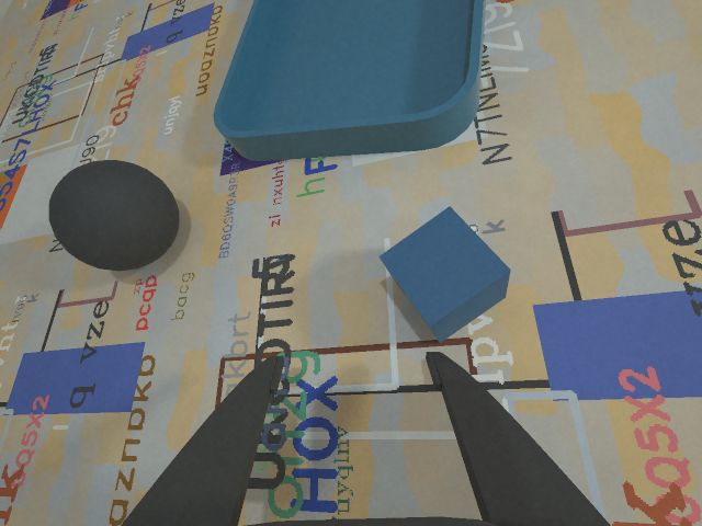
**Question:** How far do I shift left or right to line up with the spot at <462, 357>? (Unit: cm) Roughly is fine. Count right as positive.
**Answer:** +5

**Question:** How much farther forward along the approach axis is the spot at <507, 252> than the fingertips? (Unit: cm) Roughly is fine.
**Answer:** 4

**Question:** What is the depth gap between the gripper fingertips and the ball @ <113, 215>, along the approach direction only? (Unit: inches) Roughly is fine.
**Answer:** 3

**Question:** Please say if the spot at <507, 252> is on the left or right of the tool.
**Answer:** right

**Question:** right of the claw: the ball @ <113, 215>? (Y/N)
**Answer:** N

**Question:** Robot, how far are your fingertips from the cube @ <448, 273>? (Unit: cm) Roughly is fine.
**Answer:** 5

